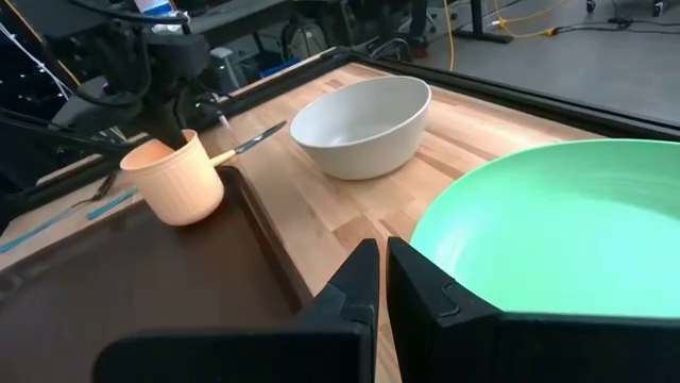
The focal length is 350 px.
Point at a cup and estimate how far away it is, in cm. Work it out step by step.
Location: (173, 176)
Opposite edges: (143, 196), (210, 162)
Apparent span = √((210 - 143)² + (196 - 162)²) = 75 px
Actual span ≈ 8.3 cm
Depth = focal length × actual span / apparent span = 350 × 8.3 / 75 = 38.7 cm
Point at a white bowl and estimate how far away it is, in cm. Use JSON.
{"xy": [357, 129], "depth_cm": 48.2}
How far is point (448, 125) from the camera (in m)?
0.44
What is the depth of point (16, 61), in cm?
238.1
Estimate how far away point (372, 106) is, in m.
0.47
